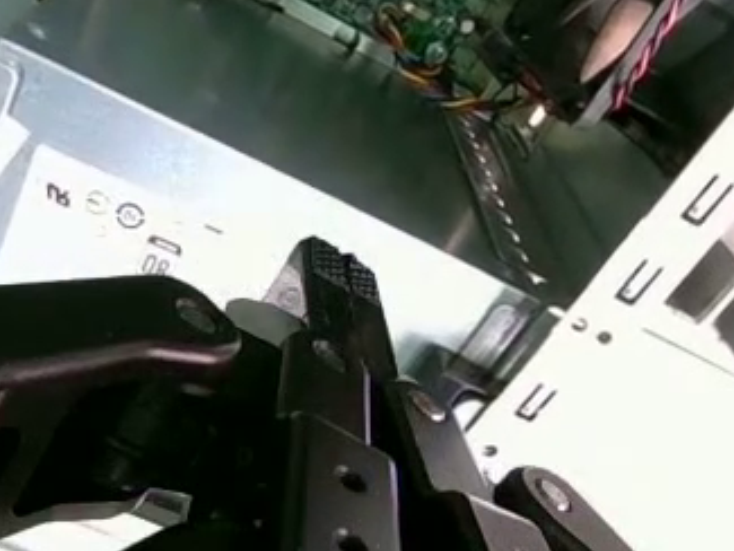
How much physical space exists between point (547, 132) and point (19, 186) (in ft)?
0.583

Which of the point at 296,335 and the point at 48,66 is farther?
the point at 48,66

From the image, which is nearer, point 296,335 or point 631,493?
point 296,335

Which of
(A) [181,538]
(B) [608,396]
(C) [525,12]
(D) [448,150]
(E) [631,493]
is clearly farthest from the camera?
(E) [631,493]

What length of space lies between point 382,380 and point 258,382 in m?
0.021

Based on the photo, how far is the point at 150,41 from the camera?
23.0 cm

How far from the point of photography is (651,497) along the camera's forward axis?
46.9cm

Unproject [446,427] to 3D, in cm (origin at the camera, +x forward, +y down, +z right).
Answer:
(12.6, 2.1, 1.1)

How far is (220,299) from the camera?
21.8 cm

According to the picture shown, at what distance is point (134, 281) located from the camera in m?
0.112

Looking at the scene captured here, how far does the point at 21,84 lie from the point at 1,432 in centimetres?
12.4

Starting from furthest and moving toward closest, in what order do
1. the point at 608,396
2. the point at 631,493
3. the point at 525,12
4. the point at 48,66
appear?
1. the point at 631,493
2. the point at 608,396
3. the point at 525,12
4. the point at 48,66

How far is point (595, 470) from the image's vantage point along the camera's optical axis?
45.8 centimetres

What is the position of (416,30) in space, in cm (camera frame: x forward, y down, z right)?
(32.8, -8.6, 1.7)

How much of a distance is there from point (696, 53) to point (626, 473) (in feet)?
1.003

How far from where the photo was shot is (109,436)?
102mm

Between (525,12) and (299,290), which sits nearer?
(299,290)

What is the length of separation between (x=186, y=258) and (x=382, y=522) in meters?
0.135

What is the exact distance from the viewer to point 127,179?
7.95 inches

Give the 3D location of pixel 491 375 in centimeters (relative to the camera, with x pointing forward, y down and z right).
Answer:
(22.5, 2.5, 3.0)

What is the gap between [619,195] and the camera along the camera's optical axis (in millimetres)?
243

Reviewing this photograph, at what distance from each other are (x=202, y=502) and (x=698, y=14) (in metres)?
0.145

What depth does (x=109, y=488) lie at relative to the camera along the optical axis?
0.328 ft
